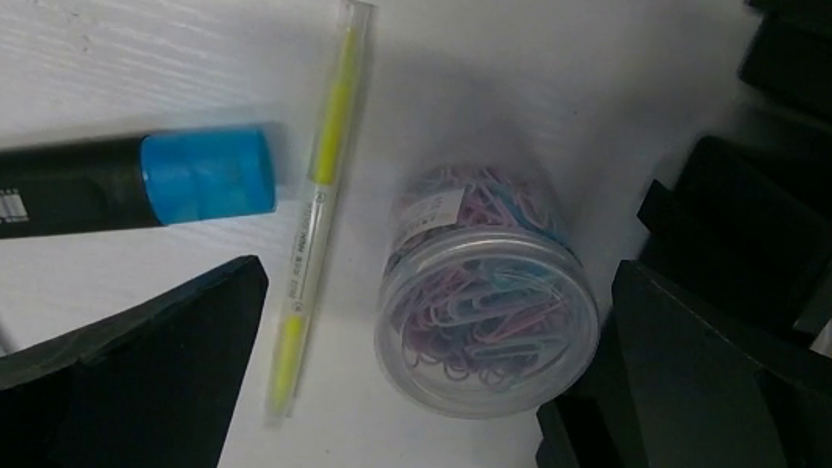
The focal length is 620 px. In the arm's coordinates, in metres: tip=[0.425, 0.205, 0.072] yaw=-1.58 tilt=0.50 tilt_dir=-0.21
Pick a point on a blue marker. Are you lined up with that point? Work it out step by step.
Blue marker: pixel (104, 188)
Spot straight below the gripper: (432, 250)
Gap right in the picture: about -0.090 m
Gap up in the picture: about 0.011 m
Picture right, in the arm's axes = (cos(yaw), sin(yaw)) = (cos(-1.58), sin(-1.58)) = (-0.009, -1.000)
Picture up, in the arm's axes = (-sin(yaw), cos(yaw)) = (1.000, -0.009)
Move = gap right * picture right + gap up * picture up = -0.090 * (-0.009, -1.000) + 0.011 * (1.000, -0.009) = (0.012, 0.090) m
New position = tip + move = (0.425, 0.205) + (0.012, 0.090) = (0.437, 0.295) m
Length of the move = sqrt(0.012^2 + 0.090^2) = 0.091 m
Lined up (within 0.02 m)? 0.091 >= 0.02, so no
